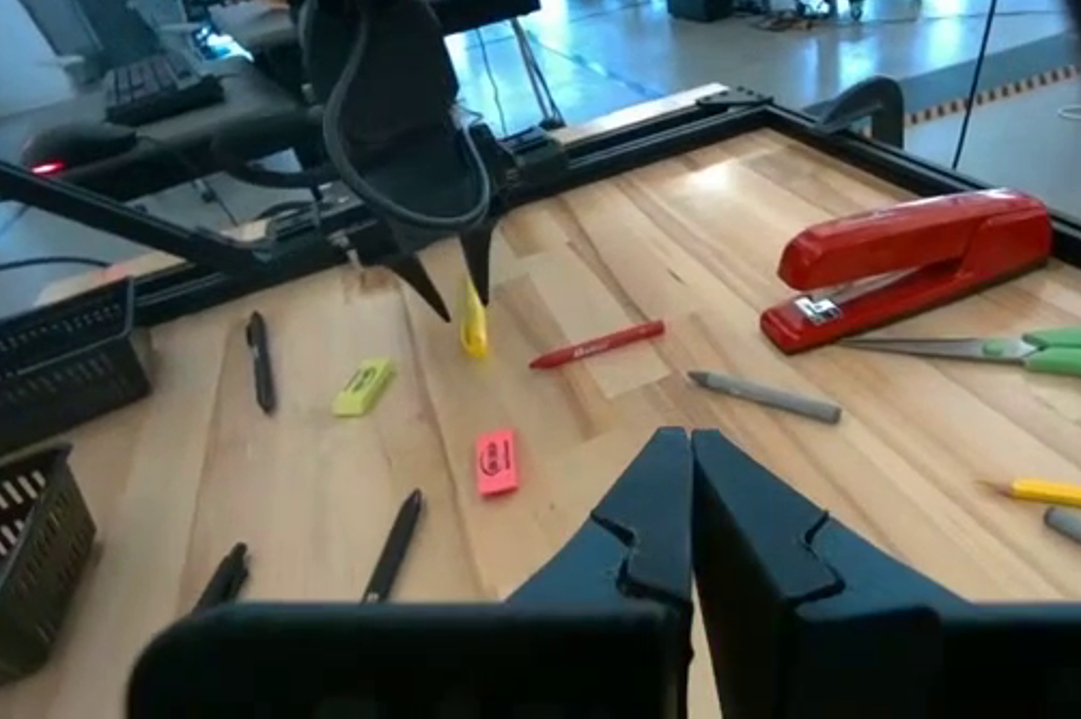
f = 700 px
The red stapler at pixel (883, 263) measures 6 centimetres across.
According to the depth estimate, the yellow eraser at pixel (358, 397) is 43 centimetres from the camera.
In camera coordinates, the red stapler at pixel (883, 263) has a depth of 39 centimetres.
